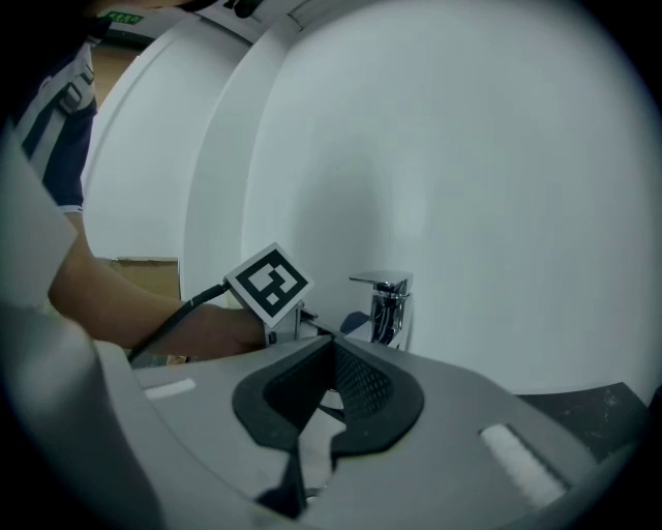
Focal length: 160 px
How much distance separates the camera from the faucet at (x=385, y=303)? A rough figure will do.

17 cm

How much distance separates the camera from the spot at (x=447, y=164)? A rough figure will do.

19 cm

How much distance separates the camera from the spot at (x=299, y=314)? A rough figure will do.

15 cm

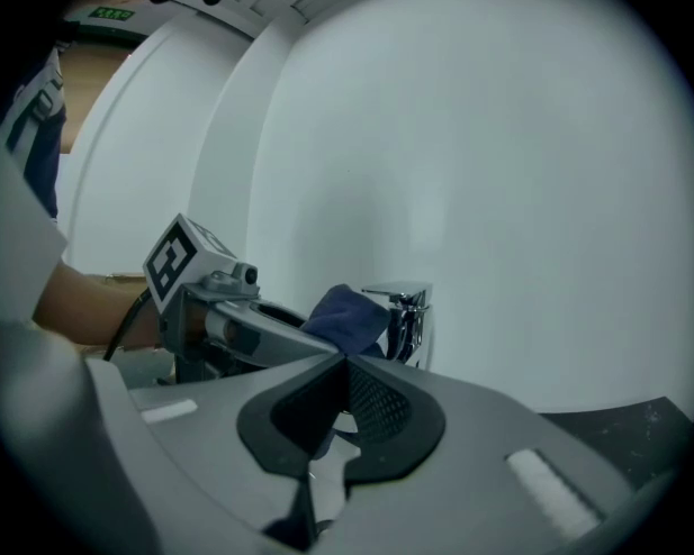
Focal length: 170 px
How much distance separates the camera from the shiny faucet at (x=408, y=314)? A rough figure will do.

16 cm

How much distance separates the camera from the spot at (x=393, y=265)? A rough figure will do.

26 cm

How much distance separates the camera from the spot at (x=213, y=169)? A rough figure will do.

39 cm

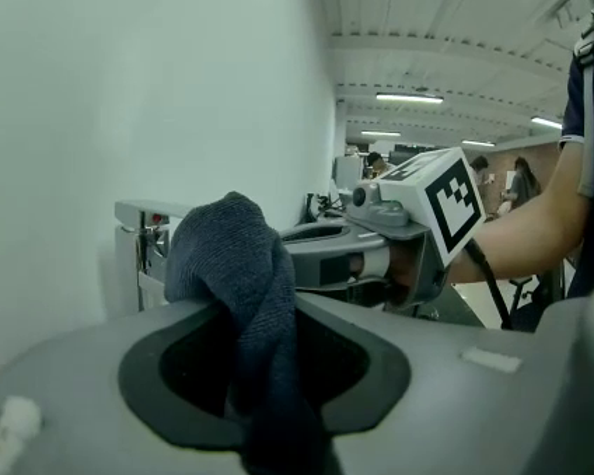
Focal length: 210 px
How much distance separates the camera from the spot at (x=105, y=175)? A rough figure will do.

16 cm

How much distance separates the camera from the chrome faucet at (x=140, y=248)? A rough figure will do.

15 cm

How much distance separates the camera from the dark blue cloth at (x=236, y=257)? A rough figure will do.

9 cm

